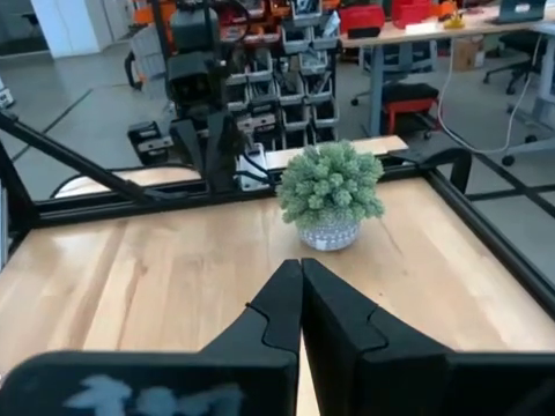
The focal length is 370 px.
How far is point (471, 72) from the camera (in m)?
3.44
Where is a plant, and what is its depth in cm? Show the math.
Pixel: (331, 177)
Opposite edges: (278, 191), (379, 177)
Apparent span = √((379 − 278)² + (191 − 177)²) = 102 px
Actual span ≈ 13.2 cm
Distance = focal length × actual span ÷ apparent span = 370 × 13.2 ÷ 102 = 47.9 cm
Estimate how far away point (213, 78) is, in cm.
43.4
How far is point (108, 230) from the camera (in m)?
0.63
